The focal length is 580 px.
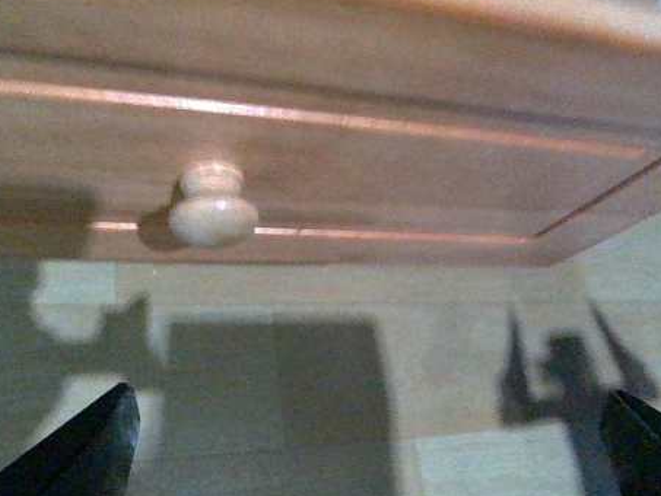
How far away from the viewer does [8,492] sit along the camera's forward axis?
0.069 metres

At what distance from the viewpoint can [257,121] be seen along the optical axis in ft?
0.463

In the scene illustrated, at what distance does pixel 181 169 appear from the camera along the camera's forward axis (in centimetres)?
15.9

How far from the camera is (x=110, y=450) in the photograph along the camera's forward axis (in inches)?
3.41
